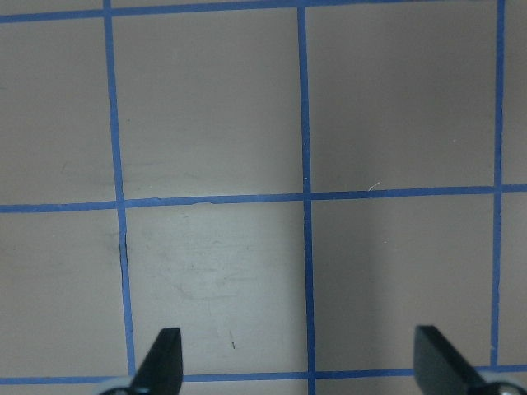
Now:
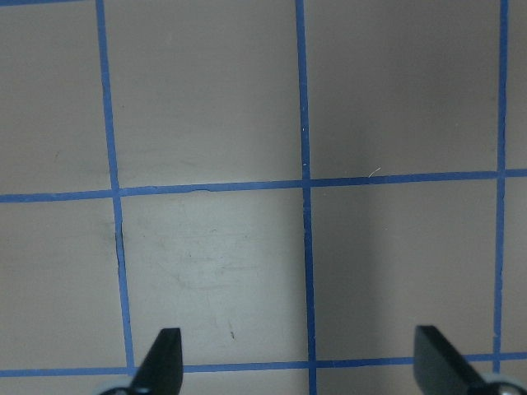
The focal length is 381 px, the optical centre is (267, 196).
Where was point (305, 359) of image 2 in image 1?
[305, 369]
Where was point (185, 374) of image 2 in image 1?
[186, 381]
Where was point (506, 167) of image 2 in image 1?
[503, 182]
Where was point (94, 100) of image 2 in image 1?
[101, 114]
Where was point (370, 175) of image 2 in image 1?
[369, 189]
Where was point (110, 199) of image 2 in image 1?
[115, 210]
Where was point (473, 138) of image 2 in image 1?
[471, 154]
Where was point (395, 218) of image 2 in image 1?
[394, 231]
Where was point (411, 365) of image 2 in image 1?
[410, 376]
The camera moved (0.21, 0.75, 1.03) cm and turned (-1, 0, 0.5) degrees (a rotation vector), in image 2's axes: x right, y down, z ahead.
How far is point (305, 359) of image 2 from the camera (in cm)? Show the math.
In image 1: (305, 369)
Lens distortion: small
With the camera's turn undone = (305, 369) rotated by (1, 0, -0.5) degrees = (306, 361)
Parallax in y = 361 − 359 = 2 px, too small to triangulate
Estimated depth ≈ 50.0 cm
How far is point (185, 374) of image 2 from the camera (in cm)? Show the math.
In image 1: (186, 381)
Lens distortion: small
With the camera's turn undone = (186, 381) rotated by (1, 0, -0.5) degrees = (188, 374)
Parallax in x = 188 − 185 = 3 px, too small to triangulate
Estimated depth ≈ 50.5 cm
